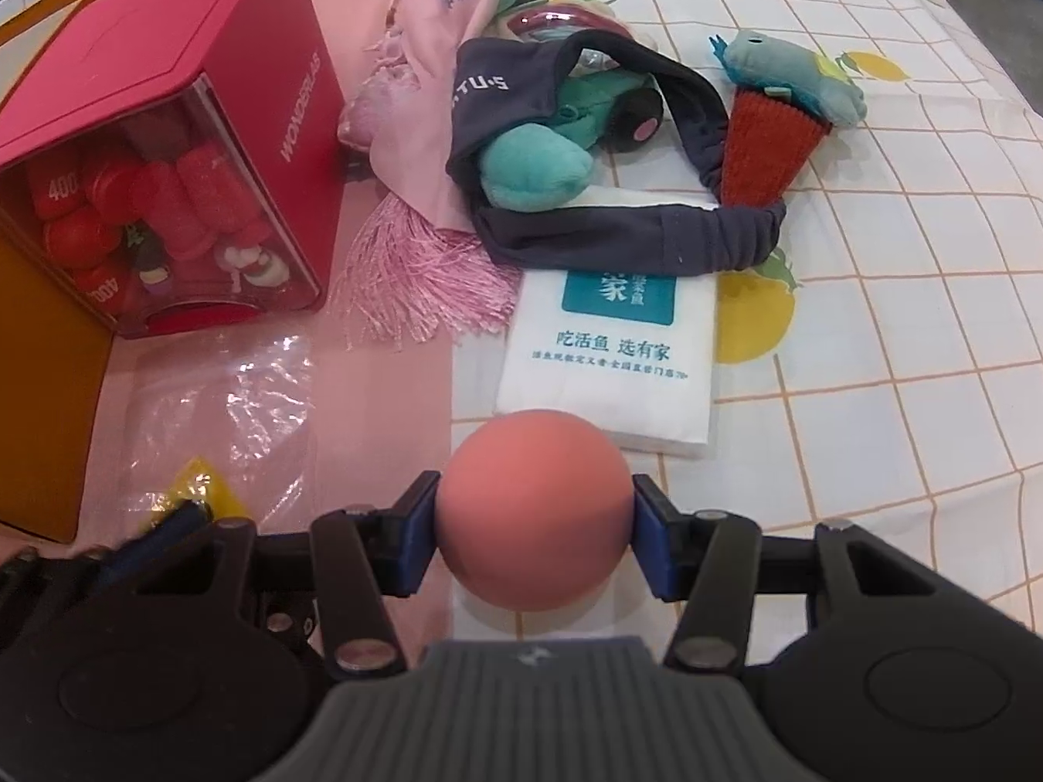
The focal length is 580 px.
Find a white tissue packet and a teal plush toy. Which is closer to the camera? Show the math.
White tissue packet: at (616, 349), depth ≈ 19.2 cm
Teal plush toy: at (776, 67), depth ≈ 23.2 cm
Comparison: 19.2 < 23.2
Answer: white tissue packet
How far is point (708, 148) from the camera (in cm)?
23.8
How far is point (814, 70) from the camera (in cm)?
22.7
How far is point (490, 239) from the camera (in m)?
0.214
